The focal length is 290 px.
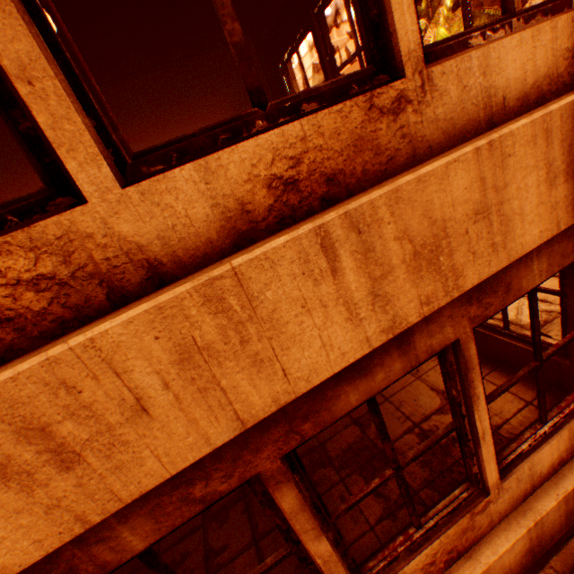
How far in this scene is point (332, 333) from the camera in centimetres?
127

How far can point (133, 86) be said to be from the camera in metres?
5.29

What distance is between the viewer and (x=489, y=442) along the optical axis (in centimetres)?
214

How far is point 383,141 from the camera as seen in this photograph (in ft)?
4.24

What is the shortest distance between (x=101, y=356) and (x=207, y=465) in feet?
2.51

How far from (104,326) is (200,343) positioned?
12.6 inches

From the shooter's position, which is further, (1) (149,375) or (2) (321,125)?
(2) (321,125)

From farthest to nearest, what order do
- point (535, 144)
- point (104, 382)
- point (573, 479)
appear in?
point (573, 479)
point (535, 144)
point (104, 382)

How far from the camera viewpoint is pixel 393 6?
1171 millimetres

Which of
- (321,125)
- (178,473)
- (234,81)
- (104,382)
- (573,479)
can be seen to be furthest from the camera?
(234,81)

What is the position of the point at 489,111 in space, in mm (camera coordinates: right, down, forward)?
(1025, -889, 1455)

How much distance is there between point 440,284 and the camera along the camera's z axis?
4.69 ft

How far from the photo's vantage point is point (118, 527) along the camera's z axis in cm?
128

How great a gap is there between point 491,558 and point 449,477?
2.11 ft

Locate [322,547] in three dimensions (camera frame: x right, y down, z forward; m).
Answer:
(0.22, 1.61, 1.77)

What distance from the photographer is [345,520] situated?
115 inches

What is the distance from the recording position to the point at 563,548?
2432mm

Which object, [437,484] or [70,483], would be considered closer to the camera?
[70,483]

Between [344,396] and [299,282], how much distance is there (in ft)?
2.54

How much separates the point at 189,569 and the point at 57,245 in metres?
3.80

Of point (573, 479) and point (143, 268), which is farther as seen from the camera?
point (573, 479)

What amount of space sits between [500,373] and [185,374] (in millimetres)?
4166

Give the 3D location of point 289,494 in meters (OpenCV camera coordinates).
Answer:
(0.01, 1.14, 1.58)
